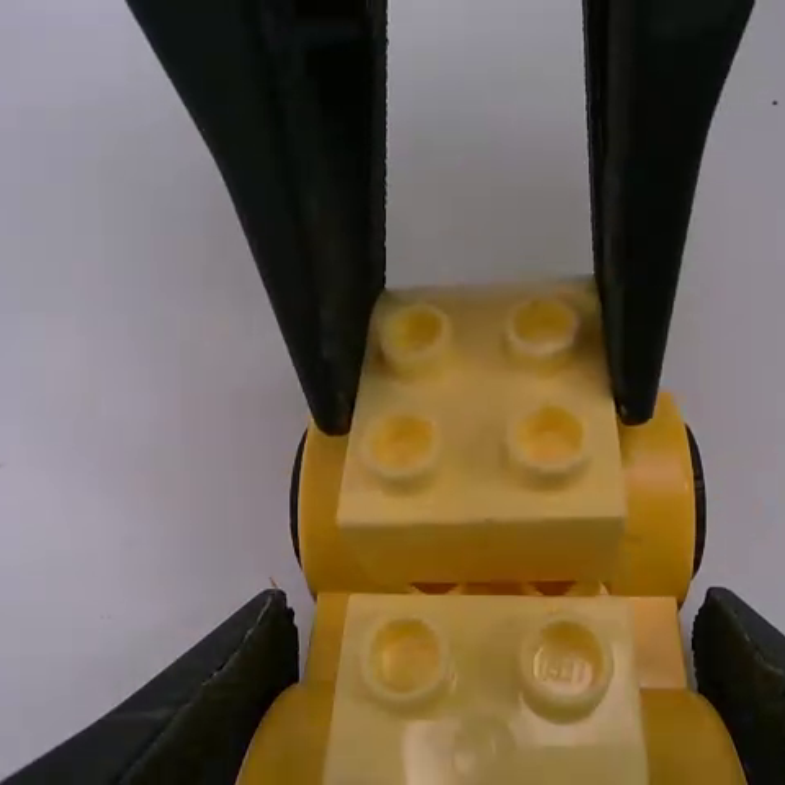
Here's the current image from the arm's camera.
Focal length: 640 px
**Fingertips to the pale yellow studded block located at (484, 720): how far?
Options: 0.02 m | 0.03 m**
0.03 m

